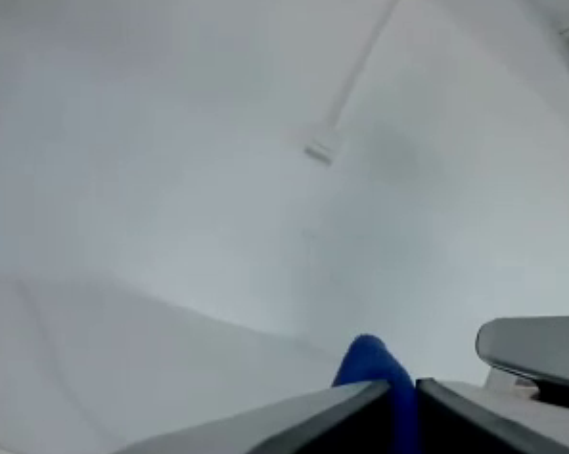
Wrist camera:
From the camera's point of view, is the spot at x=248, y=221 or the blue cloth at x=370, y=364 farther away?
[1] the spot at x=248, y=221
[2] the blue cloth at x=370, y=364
1
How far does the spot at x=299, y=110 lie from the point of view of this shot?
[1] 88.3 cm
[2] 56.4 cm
1
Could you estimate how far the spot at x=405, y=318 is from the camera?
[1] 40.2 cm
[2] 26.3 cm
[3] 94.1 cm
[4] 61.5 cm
3
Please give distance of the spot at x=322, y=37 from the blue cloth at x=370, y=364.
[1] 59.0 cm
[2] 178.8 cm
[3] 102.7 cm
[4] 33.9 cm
3
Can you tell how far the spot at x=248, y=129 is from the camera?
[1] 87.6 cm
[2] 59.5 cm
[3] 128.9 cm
1
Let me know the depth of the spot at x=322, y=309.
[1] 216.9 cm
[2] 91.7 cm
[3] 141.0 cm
2
